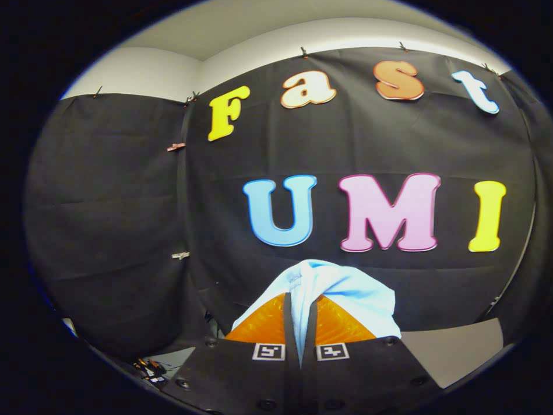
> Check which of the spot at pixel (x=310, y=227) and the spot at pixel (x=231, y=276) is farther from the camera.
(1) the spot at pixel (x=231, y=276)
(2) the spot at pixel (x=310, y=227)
(1) the spot at pixel (x=231, y=276)
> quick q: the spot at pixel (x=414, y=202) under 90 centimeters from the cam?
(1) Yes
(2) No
(1) Yes
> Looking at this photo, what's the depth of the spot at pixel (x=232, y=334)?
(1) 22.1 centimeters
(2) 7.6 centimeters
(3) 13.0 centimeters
(2) 7.6 centimeters
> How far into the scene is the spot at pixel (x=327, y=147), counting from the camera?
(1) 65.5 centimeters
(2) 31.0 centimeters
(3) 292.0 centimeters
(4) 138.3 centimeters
(1) 65.5 centimeters
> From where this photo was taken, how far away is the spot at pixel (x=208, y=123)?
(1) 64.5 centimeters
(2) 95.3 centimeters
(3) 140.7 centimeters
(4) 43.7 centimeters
(2) 95.3 centimeters
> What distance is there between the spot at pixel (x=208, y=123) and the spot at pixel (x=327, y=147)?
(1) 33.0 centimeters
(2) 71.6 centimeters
(2) 71.6 centimeters
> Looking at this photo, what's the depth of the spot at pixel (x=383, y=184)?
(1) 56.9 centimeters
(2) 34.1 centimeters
(1) 56.9 centimeters
